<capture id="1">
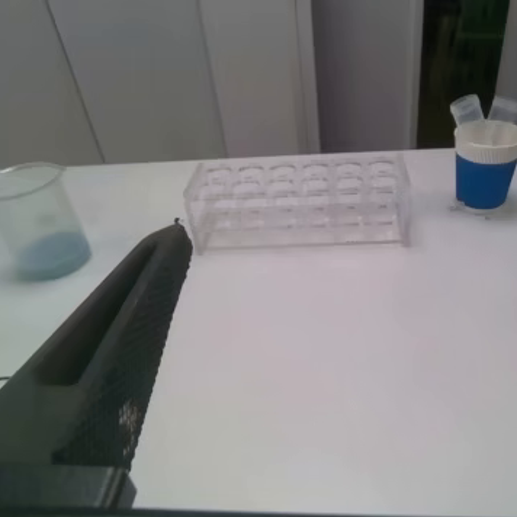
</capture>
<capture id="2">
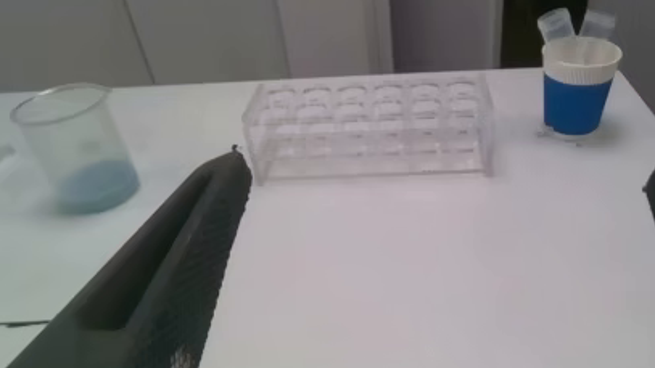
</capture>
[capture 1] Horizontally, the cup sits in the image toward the left.
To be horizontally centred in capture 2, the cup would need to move right.
